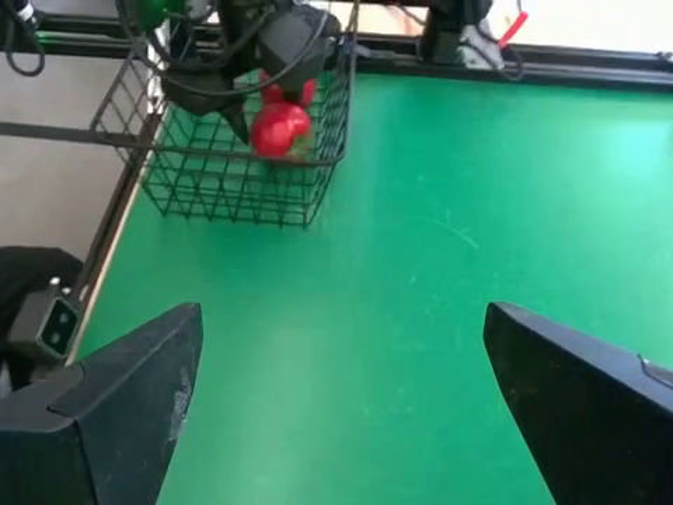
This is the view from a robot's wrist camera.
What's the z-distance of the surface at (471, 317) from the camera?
Roughly 44.1 centimetres.
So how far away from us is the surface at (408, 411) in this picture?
Its depth is about 38.6 centimetres.
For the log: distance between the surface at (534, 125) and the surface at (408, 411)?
Straight line: 42.1 centimetres.
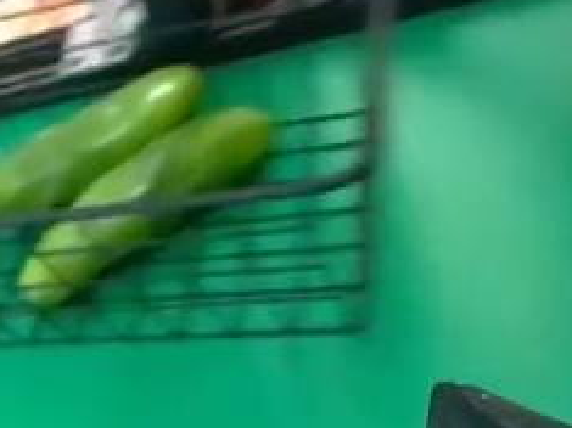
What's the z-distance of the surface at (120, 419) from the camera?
Roughly 36.1 centimetres.
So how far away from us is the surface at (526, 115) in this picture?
Its depth is about 44.5 centimetres.
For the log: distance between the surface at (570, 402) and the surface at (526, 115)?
Straight line: 17.1 centimetres.
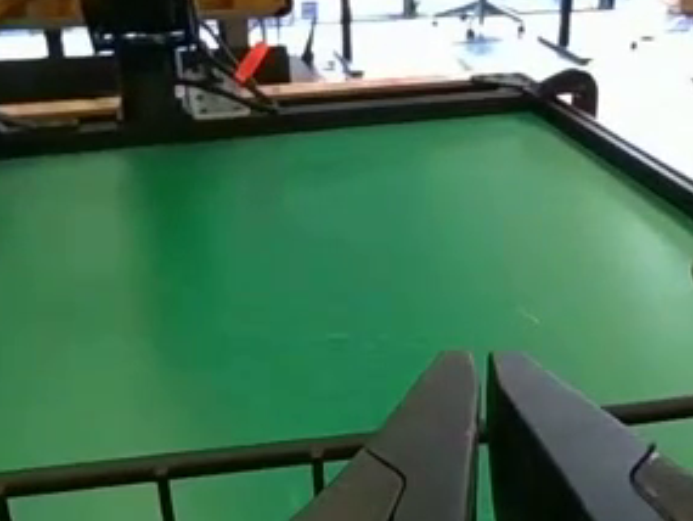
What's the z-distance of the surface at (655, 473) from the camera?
Roughly 6.8 centimetres.
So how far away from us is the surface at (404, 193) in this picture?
Its depth is about 60.2 centimetres.
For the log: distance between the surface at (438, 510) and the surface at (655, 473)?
Straight line: 2.0 centimetres.
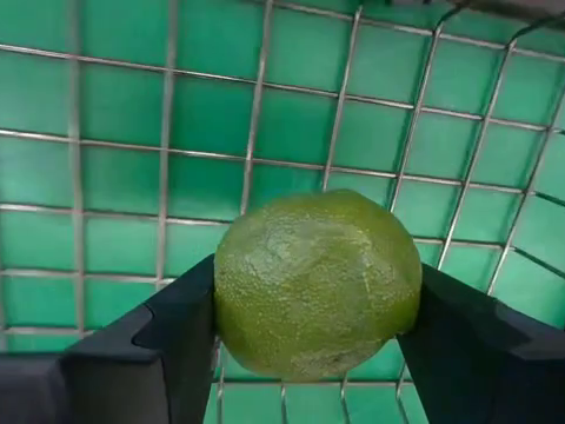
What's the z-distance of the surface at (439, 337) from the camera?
Roughly 7.8 centimetres.
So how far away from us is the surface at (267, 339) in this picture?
Its depth is about 8.1 centimetres.
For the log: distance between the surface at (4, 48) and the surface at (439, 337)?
Straight line: 14.6 centimetres.
